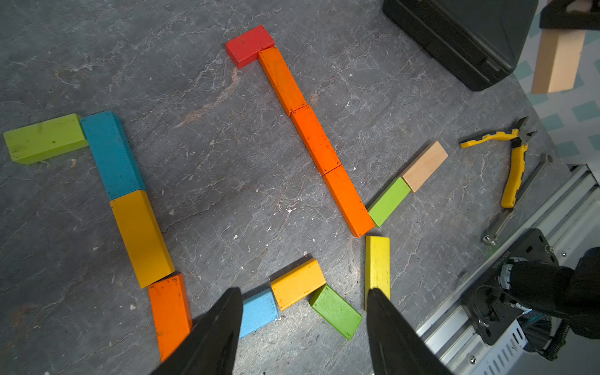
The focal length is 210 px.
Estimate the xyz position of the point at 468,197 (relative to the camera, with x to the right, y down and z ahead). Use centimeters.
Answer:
(26.8, 2.3, 33.8)

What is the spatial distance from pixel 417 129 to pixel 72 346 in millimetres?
486

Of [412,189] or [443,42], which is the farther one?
[443,42]

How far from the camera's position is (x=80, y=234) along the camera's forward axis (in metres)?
0.215

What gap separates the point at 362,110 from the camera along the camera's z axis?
321 mm

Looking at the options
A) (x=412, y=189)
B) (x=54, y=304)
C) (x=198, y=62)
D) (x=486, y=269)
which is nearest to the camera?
(x=54, y=304)

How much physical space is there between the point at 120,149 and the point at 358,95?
312mm

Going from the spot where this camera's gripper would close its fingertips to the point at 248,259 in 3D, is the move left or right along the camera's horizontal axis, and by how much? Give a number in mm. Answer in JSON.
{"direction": "left", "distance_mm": 64}

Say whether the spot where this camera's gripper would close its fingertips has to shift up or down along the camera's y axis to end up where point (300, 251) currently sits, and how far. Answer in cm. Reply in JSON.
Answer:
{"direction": "down", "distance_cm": 3.2}

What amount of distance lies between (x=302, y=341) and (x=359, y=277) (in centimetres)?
9.8

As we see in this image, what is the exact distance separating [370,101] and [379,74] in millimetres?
51

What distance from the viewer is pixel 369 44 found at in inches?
13.67

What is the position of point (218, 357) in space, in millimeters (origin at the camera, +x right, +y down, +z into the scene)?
(-31, 61, 78)

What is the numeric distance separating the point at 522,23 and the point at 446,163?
0.258 metres

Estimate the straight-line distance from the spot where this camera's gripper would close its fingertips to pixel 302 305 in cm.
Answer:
18.1

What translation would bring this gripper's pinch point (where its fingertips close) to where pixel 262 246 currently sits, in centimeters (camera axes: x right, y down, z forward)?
(-4.9, 2.2, 15.9)

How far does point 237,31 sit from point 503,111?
48.7 centimetres

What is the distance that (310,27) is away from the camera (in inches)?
12.83

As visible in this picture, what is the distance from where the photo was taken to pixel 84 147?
229 millimetres

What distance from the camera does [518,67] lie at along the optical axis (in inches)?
16.91

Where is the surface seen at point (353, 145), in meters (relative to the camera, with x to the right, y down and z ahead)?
(0.076, -0.050, 0.307)

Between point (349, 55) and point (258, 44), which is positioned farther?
point (349, 55)

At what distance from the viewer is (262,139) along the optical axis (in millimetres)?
277

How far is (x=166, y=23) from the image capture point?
27.5 cm

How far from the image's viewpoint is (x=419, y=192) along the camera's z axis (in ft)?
1.045

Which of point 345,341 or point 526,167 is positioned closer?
point 345,341

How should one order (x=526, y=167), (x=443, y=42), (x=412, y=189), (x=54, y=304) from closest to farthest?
(x=54, y=304) → (x=412, y=189) → (x=443, y=42) → (x=526, y=167)
